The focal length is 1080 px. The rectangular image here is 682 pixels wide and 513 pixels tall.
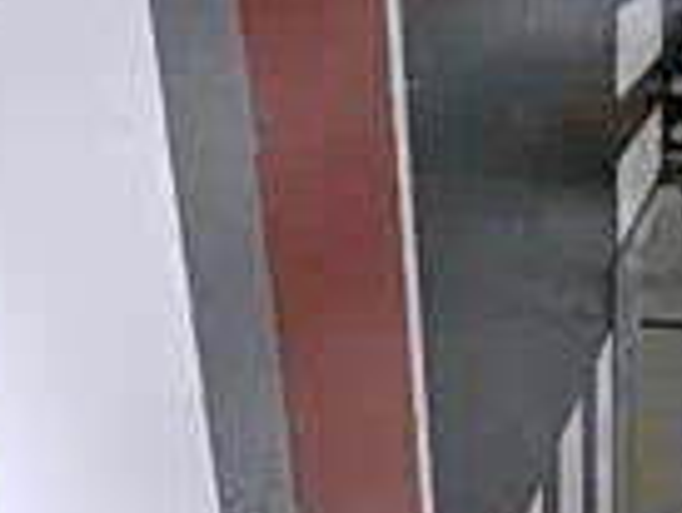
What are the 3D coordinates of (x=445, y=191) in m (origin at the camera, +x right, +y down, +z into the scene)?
(0.342, -0.212, 3.556)

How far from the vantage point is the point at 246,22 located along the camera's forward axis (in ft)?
7.386

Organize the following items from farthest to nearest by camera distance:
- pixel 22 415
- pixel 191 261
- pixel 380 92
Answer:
1. pixel 380 92
2. pixel 191 261
3. pixel 22 415

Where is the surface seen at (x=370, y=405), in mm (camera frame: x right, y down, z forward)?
(82, 418, 3014)

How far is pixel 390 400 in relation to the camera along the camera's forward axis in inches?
124.28

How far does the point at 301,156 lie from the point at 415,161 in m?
0.816

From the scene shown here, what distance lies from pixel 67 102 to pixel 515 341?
13.783ft

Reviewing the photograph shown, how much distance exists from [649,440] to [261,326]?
6392 mm

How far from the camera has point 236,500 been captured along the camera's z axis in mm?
2285

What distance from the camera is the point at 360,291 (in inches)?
114.11

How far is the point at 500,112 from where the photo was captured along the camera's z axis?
4.176 metres

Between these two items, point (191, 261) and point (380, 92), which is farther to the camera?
point (380, 92)

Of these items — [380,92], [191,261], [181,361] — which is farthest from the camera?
[380,92]

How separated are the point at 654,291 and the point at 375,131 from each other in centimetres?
463.1

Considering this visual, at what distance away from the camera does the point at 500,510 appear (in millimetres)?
4428

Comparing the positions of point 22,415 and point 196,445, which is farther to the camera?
point 196,445

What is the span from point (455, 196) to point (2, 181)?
10.783 feet

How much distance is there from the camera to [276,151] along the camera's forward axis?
240.4 centimetres

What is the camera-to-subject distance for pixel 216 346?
2187 millimetres

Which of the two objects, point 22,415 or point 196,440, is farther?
point 196,440

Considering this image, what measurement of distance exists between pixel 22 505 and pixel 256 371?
1915mm

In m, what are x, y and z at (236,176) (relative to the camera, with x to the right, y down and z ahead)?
(-0.216, -0.164, 2.233)

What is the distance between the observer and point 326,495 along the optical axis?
2743 millimetres
